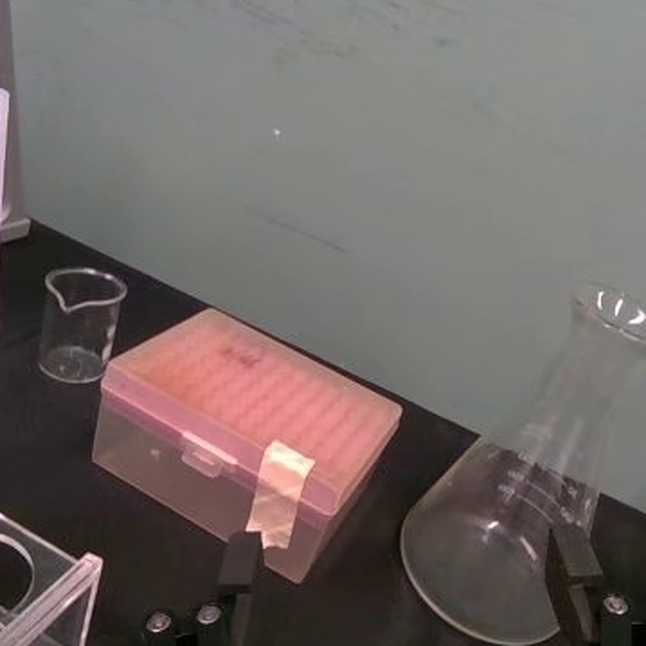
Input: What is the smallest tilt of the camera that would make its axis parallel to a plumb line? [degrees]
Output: 61
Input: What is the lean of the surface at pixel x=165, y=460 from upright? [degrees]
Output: 4
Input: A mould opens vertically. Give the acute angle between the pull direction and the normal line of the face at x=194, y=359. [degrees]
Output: 3
